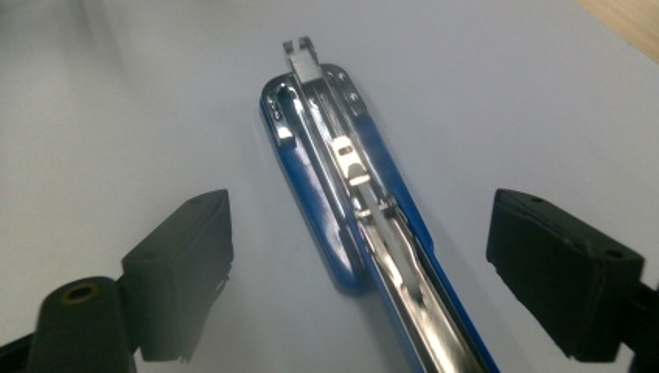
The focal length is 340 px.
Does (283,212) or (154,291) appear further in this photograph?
(283,212)

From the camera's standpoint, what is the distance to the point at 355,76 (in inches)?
8.56

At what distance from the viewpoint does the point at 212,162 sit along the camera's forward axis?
0.19m

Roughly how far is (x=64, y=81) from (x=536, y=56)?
1.045ft

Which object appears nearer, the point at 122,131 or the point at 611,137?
the point at 611,137

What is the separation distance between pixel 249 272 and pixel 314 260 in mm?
31

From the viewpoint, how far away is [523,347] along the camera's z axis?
137mm

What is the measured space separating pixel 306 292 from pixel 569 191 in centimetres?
14.0

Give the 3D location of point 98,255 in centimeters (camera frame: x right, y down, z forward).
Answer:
(-11.6, 3.5, 16.9)

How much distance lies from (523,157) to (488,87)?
2.04 inches

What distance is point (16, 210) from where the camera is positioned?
18.5 cm

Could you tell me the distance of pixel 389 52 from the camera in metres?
0.23

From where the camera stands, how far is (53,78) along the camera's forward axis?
0.773 feet

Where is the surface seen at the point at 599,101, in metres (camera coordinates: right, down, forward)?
(0.156, -0.049, 0.194)

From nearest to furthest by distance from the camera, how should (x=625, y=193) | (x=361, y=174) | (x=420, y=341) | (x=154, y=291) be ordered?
(x=154, y=291)
(x=420, y=341)
(x=361, y=174)
(x=625, y=193)

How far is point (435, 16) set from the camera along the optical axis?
0.24m

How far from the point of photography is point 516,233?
0.08 m

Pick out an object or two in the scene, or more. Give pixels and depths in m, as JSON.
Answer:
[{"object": "stapler", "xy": [342, 202], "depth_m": 0.152}]
